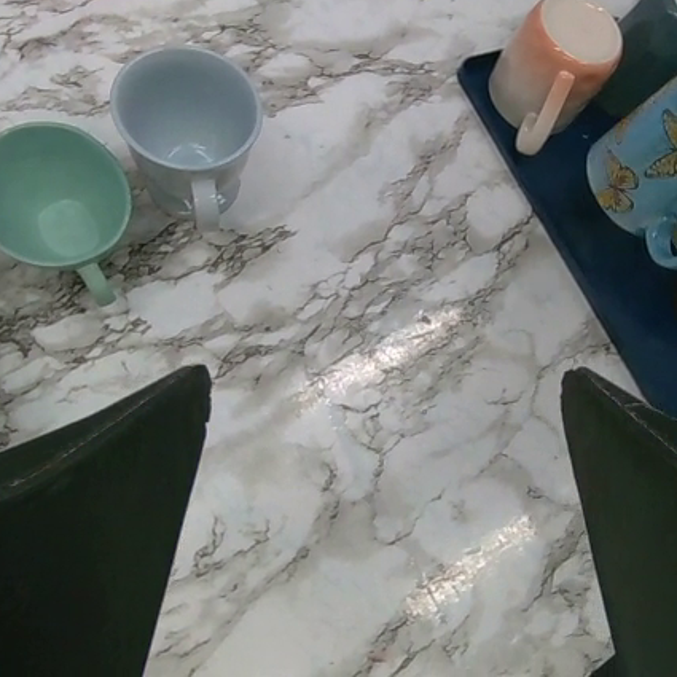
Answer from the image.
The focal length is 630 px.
Query: After a horizontal flip of the image, would the handle @ (536, 128) sit on the right side of the teal mug @ (43, 190)?
A) no B) yes
Result: A
Query: If the teal mug @ (43, 190) were nudged slightly rightward in the image, would it get farther sideways from the handle @ (536, 128)?
A) no B) yes
Result: A
